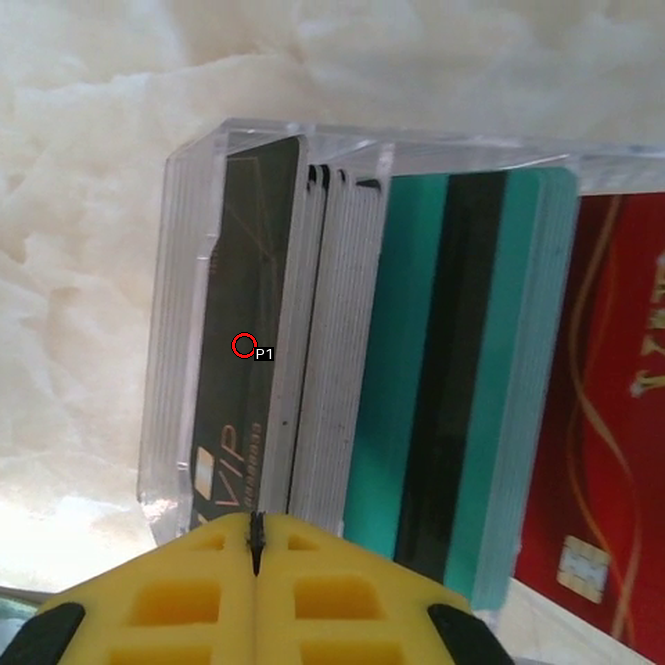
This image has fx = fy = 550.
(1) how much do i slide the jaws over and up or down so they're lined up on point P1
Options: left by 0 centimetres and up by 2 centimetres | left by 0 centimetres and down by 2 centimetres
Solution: left by 0 centimetres and up by 2 centimetres
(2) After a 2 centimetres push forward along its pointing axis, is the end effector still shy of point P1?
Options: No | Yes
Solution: Yes
